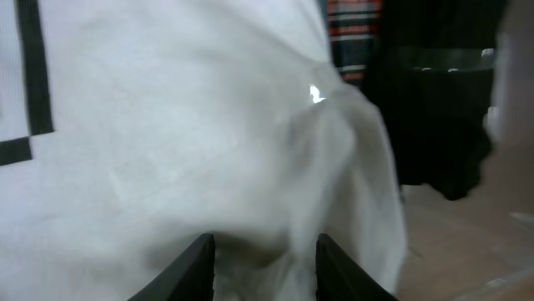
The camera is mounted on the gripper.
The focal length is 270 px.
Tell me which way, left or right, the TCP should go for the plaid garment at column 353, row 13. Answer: right
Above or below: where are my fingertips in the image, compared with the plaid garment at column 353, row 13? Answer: below
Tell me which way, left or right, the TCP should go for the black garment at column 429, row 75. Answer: right
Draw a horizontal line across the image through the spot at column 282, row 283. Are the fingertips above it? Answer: yes
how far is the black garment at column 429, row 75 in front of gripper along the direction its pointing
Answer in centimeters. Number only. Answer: 9.5
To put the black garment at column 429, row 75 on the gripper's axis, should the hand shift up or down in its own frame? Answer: up
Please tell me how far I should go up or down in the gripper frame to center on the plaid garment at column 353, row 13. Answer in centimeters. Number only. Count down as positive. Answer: -7.6
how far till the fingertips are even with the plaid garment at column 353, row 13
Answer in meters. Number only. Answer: 0.152
